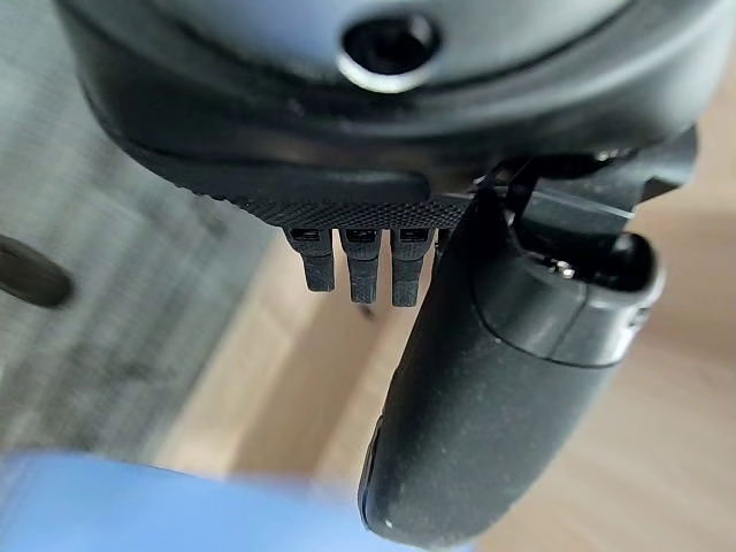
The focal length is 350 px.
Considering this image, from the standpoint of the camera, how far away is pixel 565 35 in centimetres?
3.8

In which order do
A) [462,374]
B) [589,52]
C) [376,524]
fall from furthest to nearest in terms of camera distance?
[376,524], [462,374], [589,52]

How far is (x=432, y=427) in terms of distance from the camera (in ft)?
0.22

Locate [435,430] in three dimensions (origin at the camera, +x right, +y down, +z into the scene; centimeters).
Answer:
(1.0, 2.7, 6.7)

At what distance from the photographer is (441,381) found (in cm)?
6.3

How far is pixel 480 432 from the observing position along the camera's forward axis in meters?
0.07

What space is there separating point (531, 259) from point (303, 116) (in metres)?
0.04

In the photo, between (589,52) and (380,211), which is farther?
(380,211)

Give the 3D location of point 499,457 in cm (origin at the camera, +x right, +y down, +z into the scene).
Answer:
(2.2, 3.2, 6.7)

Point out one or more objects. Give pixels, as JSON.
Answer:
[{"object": "folder", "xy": [173, 508]}]

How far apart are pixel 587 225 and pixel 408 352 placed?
0.04 metres

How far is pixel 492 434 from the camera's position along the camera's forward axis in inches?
2.53

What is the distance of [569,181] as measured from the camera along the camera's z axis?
0.05 metres

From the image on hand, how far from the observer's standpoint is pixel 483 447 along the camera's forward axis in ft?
0.22

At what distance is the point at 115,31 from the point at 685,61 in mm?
67

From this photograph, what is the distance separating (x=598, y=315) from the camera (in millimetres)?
49

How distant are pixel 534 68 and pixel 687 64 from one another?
18mm
